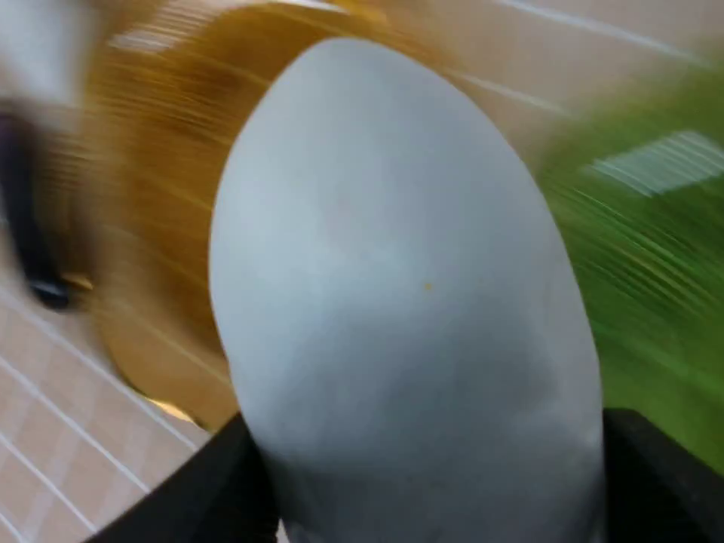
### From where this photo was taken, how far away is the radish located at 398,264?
3.4 inches

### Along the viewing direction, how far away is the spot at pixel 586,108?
10.6 inches

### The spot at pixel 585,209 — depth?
11.3 inches

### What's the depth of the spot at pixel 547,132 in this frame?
11.0 inches

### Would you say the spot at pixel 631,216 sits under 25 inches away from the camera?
yes

